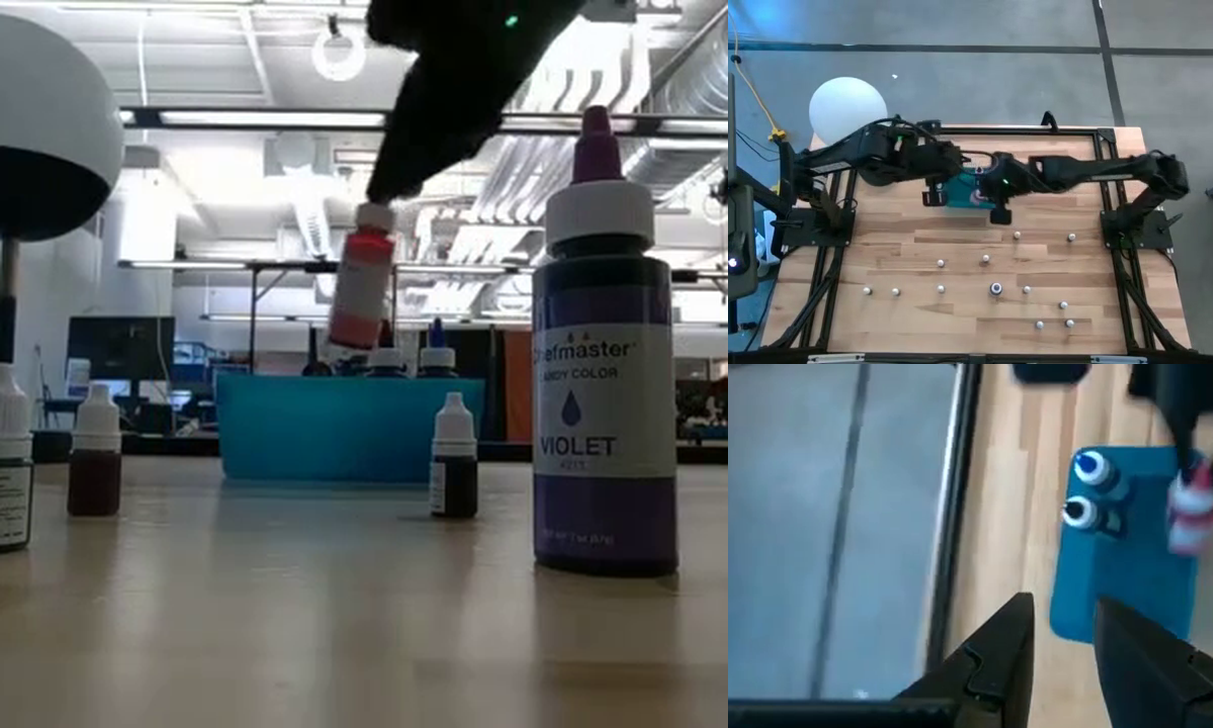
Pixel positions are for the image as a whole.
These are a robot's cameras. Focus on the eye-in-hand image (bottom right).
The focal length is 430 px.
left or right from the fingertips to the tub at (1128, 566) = Right
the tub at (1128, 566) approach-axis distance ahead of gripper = 30.5 cm
